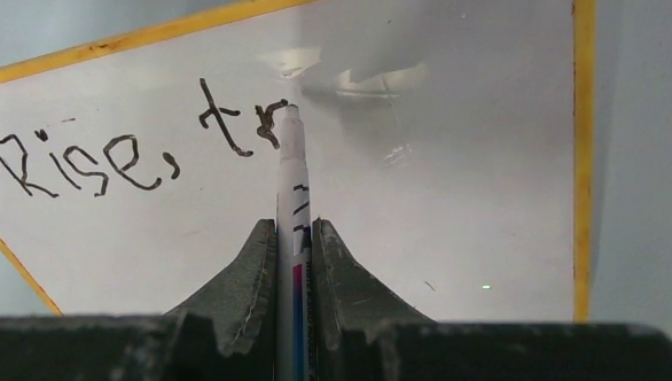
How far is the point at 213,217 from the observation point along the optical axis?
0.740ft

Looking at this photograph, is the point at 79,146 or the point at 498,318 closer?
the point at 79,146

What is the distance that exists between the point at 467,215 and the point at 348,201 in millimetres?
49

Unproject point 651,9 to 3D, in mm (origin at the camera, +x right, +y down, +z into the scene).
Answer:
(184, -106, 296)

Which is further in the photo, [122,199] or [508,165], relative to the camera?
[122,199]

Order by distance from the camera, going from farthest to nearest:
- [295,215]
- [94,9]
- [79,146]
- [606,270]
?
1. [94,9]
2. [606,270]
3. [79,146]
4. [295,215]

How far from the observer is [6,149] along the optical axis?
0.220 meters

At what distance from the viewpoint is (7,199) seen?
240 mm

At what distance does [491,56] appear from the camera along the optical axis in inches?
6.44

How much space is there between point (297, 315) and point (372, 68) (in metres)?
0.096

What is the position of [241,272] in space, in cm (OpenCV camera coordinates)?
(-1.9, 1.6, 9.9)

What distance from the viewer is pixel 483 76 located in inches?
6.62

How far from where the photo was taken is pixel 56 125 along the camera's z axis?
0.207 metres

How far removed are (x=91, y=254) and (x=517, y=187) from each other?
0.212 metres

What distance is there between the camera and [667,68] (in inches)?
11.35

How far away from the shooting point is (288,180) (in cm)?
14.9

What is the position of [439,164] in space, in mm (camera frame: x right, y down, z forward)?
(39, -10, 192)

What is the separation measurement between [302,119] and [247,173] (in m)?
0.038

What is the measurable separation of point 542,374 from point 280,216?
0.108 m

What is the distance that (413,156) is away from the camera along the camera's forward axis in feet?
0.629

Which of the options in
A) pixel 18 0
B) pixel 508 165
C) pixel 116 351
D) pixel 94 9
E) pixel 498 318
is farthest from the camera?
pixel 18 0

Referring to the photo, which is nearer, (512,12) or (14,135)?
(512,12)

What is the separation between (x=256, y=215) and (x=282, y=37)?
0.277ft
